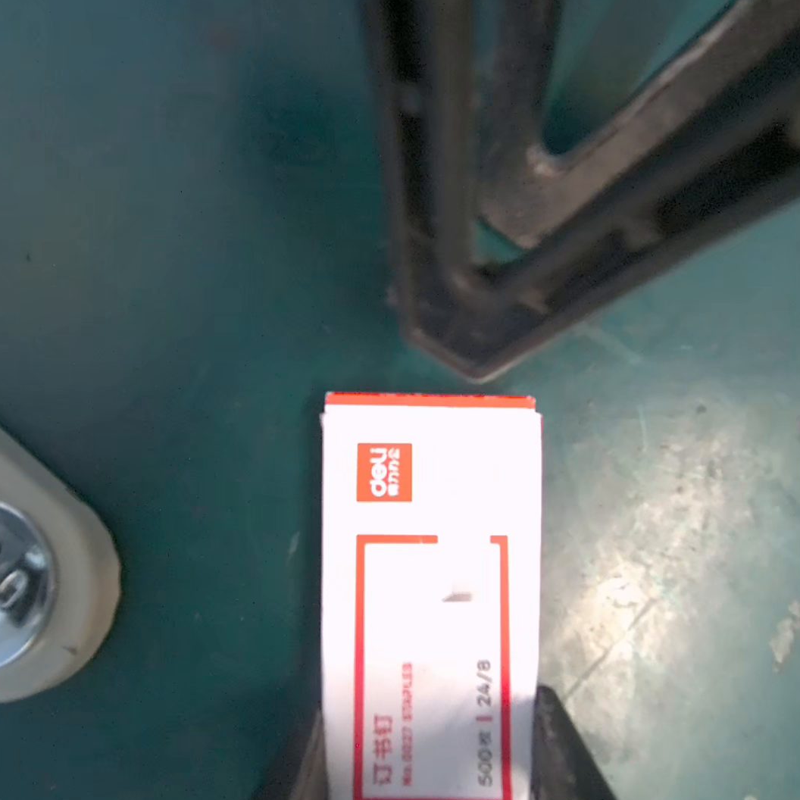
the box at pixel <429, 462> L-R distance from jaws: Right: 2 millimeters
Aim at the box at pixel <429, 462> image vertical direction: Up
